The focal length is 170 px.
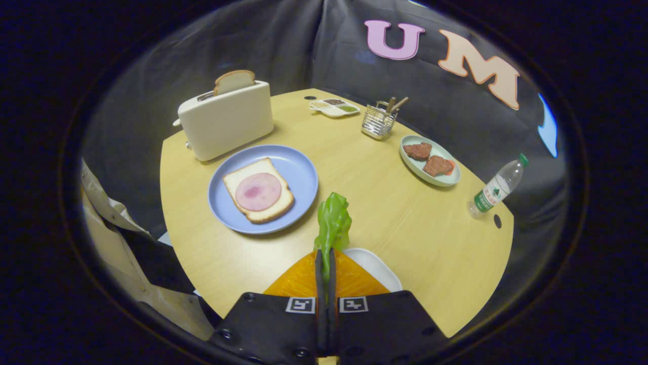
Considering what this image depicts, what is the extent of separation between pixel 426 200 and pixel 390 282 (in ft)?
0.739

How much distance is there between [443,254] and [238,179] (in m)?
0.423

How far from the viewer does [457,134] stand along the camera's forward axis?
48.1 cm

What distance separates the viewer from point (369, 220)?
0.287m

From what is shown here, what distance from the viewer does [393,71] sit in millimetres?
504

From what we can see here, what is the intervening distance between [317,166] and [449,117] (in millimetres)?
580

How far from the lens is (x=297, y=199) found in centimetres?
27.9

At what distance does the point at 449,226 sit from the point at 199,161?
0.627 meters

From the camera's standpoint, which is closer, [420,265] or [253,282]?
[253,282]

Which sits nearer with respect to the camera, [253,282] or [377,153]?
[253,282]

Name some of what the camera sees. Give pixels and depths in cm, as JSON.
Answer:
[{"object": "toaster", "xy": [230, 123], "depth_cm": 29.0}, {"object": "wooden table", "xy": [374, 203], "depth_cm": 31.3}]

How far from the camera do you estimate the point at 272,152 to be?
0.332 meters

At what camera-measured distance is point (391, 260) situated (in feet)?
0.782

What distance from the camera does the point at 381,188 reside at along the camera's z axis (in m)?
0.340

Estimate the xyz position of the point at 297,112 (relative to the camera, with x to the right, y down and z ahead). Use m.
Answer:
(-0.109, -0.309, 0.524)

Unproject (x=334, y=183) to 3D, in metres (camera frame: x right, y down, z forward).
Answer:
(0.012, -0.012, 0.334)

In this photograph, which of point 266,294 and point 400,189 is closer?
point 266,294

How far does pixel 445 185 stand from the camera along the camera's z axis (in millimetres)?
341
